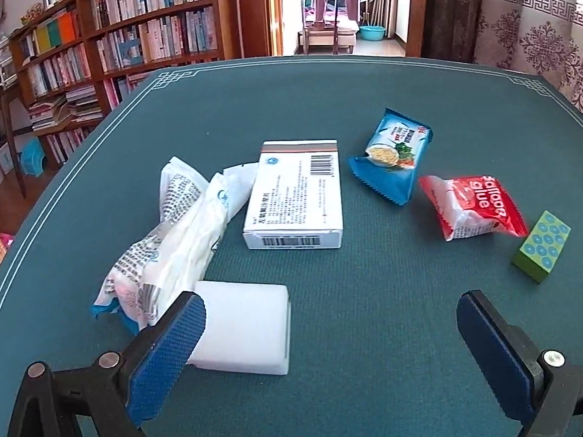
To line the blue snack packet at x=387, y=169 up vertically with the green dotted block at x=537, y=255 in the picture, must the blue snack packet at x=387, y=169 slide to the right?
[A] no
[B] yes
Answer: B
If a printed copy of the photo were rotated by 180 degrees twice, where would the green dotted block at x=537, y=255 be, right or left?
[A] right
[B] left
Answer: A
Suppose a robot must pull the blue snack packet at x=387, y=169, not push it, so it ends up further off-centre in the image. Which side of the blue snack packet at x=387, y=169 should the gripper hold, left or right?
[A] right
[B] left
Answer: A
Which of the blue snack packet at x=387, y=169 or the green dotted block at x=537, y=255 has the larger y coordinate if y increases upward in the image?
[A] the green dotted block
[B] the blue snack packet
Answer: B
